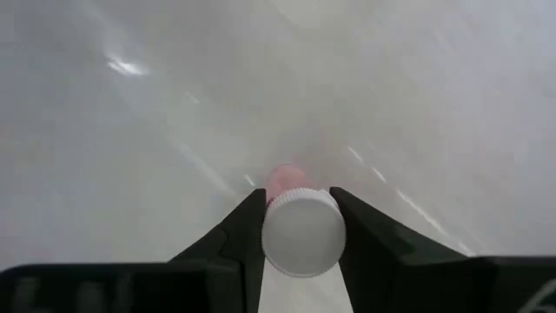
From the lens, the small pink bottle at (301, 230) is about 80 millimetres away.
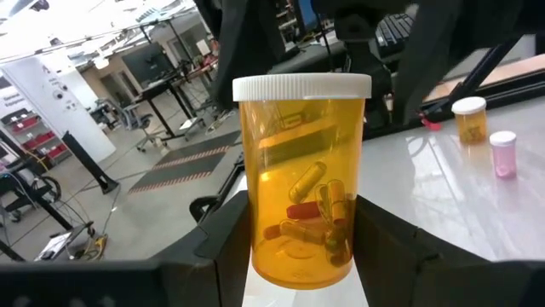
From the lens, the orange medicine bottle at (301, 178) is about 83 millimetres away.
